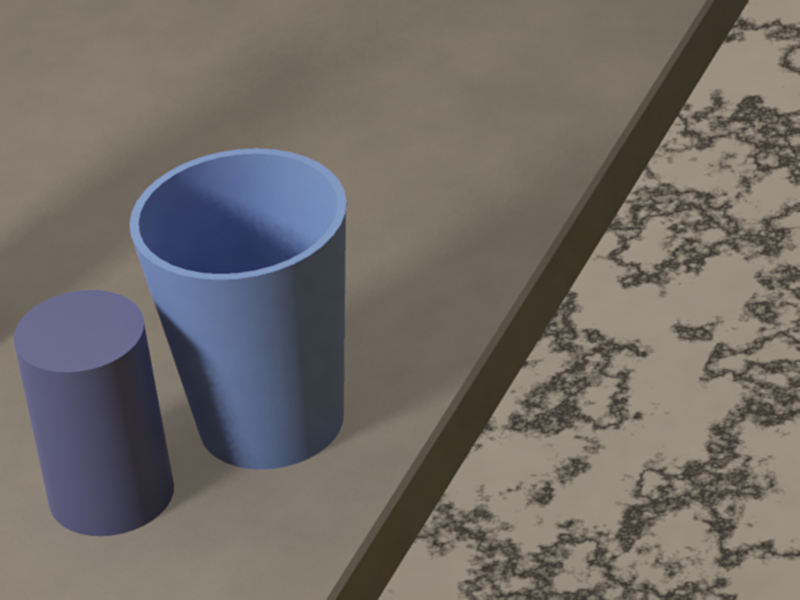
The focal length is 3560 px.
Which is further off, point (683, 158) or point (300, 421)? Answer: Point (683, 158)
I'd like to know which is nearer the camera: point (454, 166) or the cup at (258, 322). Answer: The cup at (258, 322)
Based on this photo, what's the distance between point (683, 158) and point (300, 421)? A rough figure will do. Answer: 1.3 meters
